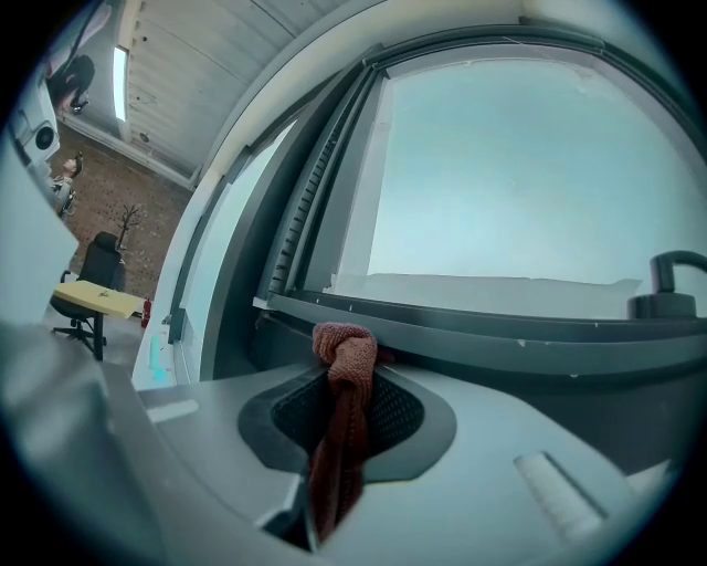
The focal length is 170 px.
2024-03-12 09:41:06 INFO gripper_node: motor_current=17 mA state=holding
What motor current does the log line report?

17 mA

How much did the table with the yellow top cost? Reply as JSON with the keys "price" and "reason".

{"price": null, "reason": "The photo does not show what the table cost."}

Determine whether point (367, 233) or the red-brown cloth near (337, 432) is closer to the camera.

Closer: the red-brown cloth near (337, 432)

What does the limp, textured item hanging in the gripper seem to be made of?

Knitted or woven fabric

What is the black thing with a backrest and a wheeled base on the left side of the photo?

It is an office chair.

